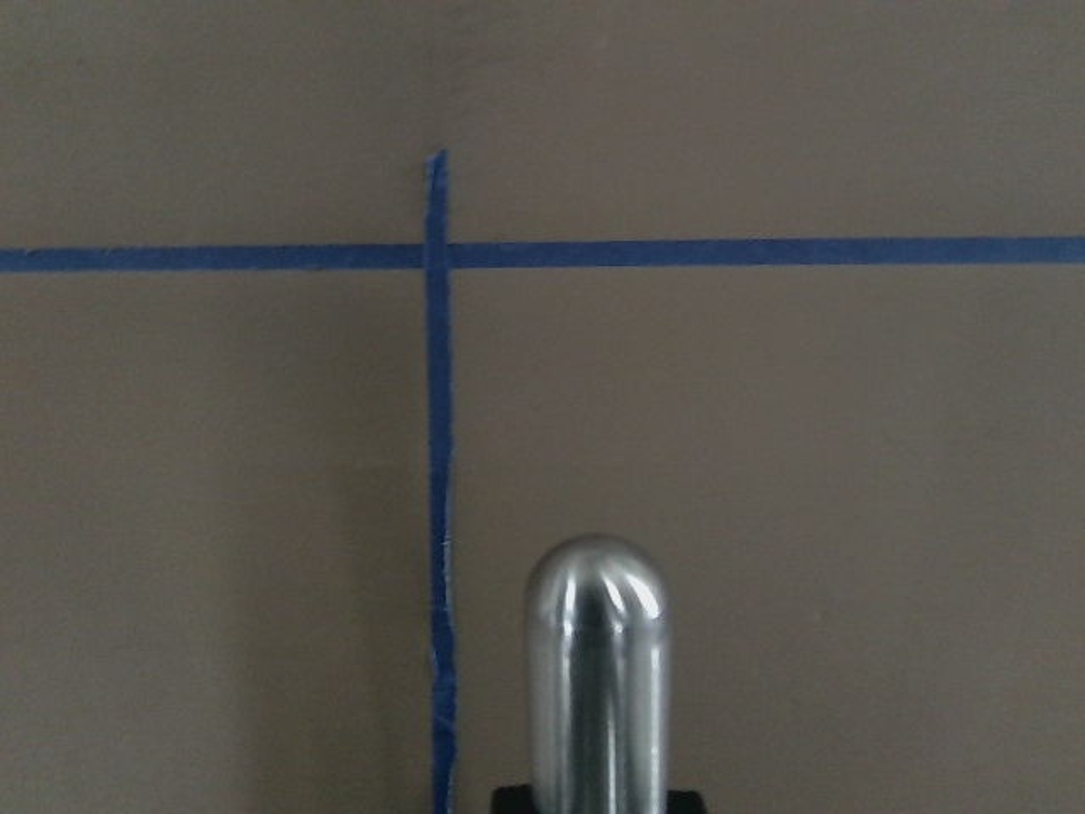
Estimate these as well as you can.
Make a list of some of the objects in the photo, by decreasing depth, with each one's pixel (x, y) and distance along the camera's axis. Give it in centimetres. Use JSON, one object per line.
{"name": "blue tape", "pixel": [321, 256], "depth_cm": 30.9}
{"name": "blue tape", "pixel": [436, 250], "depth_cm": 30.5}
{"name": "blue tape", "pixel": [860, 250], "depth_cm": 29.3}

